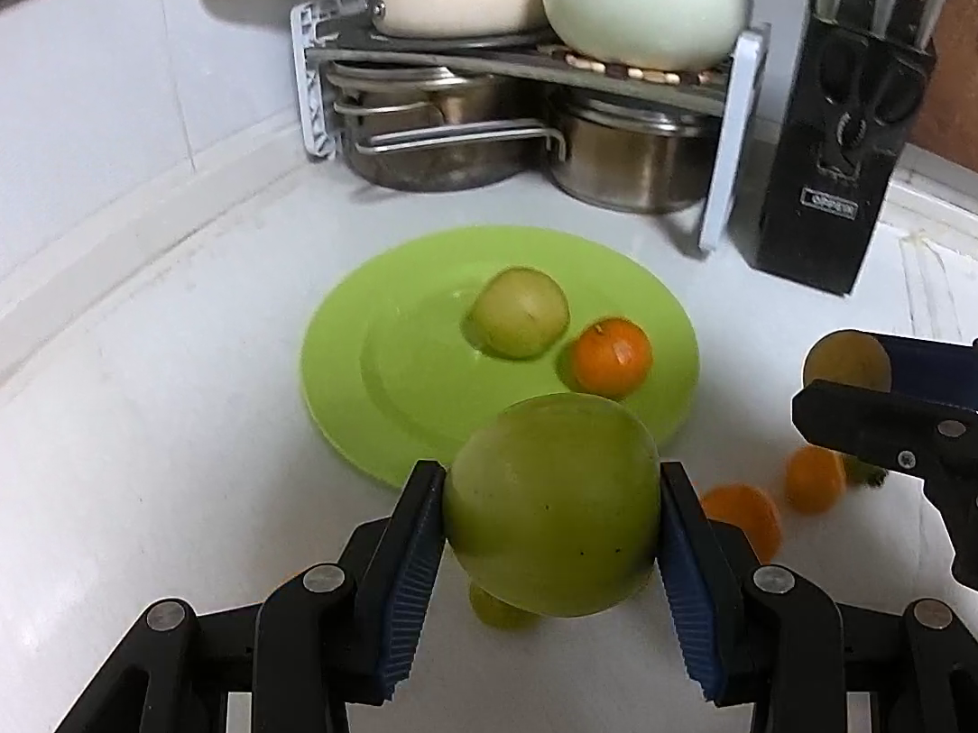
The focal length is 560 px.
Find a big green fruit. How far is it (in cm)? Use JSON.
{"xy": [551, 496], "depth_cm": 9.7}
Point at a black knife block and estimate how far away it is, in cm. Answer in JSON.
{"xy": [857, 94], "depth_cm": 28.4}
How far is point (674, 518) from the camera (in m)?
0.10
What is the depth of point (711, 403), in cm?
29.8
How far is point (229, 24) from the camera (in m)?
0.37
